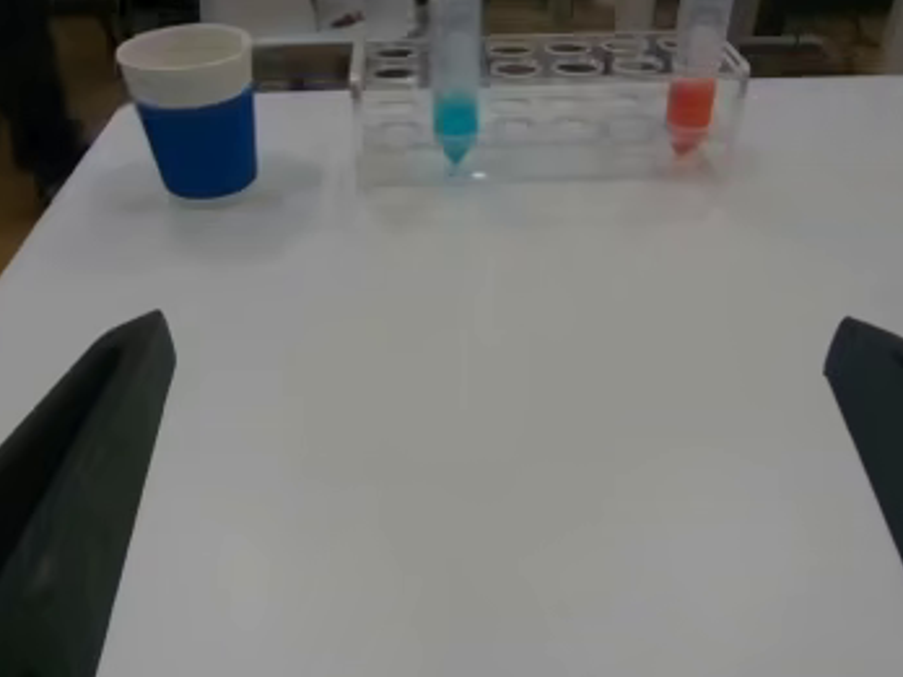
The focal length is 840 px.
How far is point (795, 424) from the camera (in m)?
0.368
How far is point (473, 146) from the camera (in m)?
0.528
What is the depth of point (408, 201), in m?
0.527
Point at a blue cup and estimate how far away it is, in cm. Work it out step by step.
Location: (180, 110)
Opposite edges: (182, 27), (192, 198)
Size in the image = √((192 - 182)² + (198 - 27)²) = 171 px
Actual size ≈ 10.4 cm
Depth = focal length × actual size / size in the image = 840 × 10.4 / 171 = 51.1 cm
